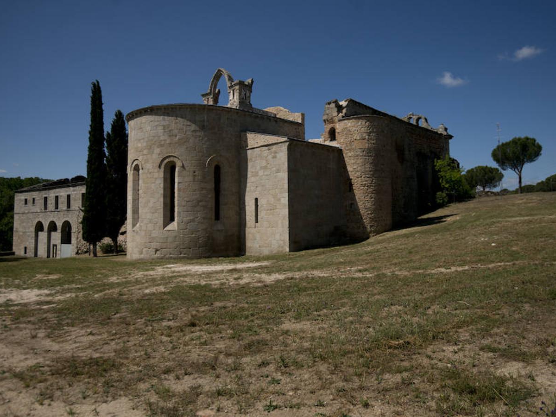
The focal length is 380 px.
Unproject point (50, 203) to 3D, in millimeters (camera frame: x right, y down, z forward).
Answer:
(-23083, -548, 38235)

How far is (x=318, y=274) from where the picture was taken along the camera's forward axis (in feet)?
36.0

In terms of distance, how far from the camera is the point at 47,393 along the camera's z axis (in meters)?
4.40

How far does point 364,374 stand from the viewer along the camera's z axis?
4.31 metres

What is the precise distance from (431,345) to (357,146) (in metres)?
15.5

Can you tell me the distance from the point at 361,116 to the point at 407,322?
1508 centimetres

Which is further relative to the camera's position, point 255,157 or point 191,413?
point 255,157

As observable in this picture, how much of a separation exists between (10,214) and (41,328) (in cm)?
4996

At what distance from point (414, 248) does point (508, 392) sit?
9.82 m

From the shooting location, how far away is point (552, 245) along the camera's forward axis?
33.0 ft

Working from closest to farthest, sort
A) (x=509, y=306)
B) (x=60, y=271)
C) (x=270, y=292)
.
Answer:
(x=509, y=306) < (x=270, y=292) < (x=60, y=271)

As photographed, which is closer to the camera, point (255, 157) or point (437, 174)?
point (255, 157)

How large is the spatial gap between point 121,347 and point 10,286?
899 cm

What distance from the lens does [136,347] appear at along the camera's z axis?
18.8 feet

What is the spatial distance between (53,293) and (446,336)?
33.7ft

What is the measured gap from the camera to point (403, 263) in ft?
35.8

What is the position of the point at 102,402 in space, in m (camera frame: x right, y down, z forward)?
(-1.91, 2.11, 4.10)

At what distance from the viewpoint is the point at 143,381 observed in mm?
4538

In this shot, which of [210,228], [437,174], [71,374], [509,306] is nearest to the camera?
[71,374]

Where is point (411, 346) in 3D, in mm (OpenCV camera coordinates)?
(1765, 1825, 4938)

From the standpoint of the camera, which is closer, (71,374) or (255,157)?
(71,374)

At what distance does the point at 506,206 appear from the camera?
1982 centimetres

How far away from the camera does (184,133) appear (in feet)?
61.3
